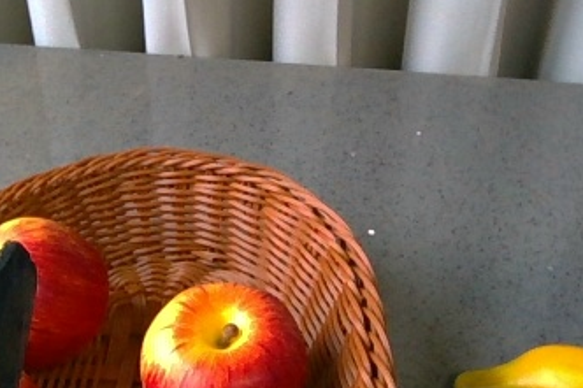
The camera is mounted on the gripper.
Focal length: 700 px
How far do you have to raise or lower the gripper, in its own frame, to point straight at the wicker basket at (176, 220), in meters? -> Move the gripper 0.202m down.
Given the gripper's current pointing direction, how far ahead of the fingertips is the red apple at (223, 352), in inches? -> About 4.9in along the axis.
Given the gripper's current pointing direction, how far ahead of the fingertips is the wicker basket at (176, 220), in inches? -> About 10.6in along the axis.
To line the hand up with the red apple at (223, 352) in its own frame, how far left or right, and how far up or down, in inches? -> Move the gripper 0.8in to the left and 6.2in down.
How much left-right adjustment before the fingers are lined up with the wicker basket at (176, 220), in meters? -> About 0.053m to the left.
